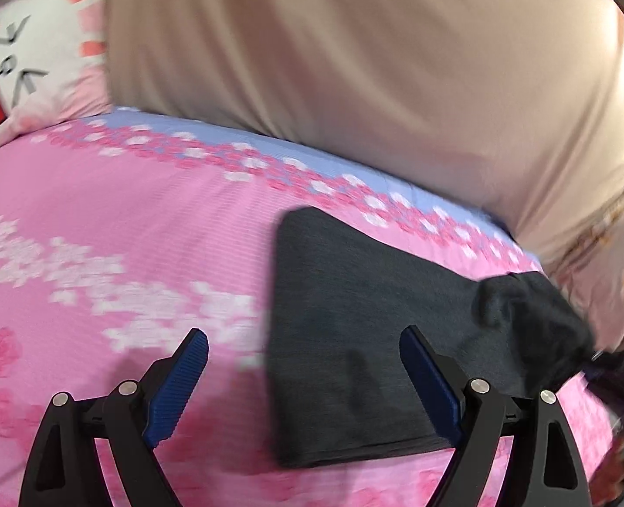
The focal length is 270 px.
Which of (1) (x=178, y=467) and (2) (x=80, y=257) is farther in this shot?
(2) (x=80, y=257)

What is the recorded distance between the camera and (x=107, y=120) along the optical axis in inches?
13.84

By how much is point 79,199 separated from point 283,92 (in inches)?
13.76

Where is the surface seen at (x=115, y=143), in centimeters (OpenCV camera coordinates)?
(-28.8, -16.6, 29.5)

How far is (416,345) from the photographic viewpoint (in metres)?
0.096

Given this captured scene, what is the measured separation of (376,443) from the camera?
117mm

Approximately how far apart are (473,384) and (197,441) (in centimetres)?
13.1

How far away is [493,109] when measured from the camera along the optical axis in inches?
13.34

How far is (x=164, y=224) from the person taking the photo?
0.215m

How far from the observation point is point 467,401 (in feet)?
0.209

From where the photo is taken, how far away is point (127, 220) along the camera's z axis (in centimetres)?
20.1

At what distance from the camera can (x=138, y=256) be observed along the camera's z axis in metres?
0.179

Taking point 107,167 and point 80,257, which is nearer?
point 80,257

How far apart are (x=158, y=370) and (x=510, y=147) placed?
0.602 m

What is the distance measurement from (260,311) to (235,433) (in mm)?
89

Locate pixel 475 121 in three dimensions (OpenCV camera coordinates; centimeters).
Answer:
(28.4, -23.0, 36.3)
